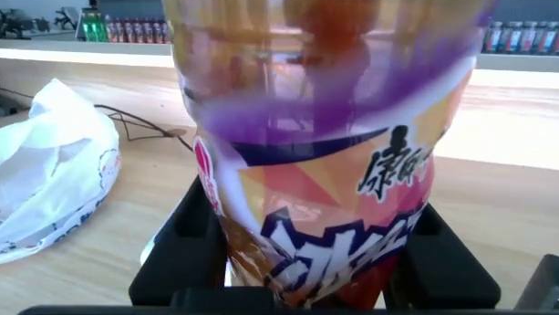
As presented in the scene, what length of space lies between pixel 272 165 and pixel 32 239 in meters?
0.369

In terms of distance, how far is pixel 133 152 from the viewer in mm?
534

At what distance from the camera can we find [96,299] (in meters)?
0.263

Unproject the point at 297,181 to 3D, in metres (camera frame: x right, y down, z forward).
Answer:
(0.004, 0.005, 0.061)

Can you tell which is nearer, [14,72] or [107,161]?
[107,161]

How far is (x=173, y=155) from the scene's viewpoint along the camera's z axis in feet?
1.685

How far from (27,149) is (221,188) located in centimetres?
56.4

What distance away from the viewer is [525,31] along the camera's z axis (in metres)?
1.403

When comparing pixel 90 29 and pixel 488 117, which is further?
pixel 90 29

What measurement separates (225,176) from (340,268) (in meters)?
0.036

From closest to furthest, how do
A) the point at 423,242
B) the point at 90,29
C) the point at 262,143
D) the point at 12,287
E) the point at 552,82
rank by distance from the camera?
the point at 262,143 → the point at 423,242 → the point at 12,287 → the point at 552,82 → the point at 90,29

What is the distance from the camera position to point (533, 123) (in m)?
0.422

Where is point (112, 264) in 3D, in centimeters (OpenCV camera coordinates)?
(-17.0, 10.9, 29.9)

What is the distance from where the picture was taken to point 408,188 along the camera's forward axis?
0.067 meters

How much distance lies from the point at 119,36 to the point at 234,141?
219.6cm

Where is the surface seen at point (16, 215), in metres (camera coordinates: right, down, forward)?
(-0.282, 0.063, 0.313)

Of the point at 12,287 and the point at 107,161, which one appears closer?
the point at 12,287

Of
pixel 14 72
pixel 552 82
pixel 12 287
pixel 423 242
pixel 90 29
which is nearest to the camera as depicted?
pixel 423 242

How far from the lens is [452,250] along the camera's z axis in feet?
0.251

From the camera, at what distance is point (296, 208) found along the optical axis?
2.54 inches

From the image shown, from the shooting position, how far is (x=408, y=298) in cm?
7.5

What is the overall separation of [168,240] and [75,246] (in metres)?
0.323

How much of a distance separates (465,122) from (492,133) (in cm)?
4.2
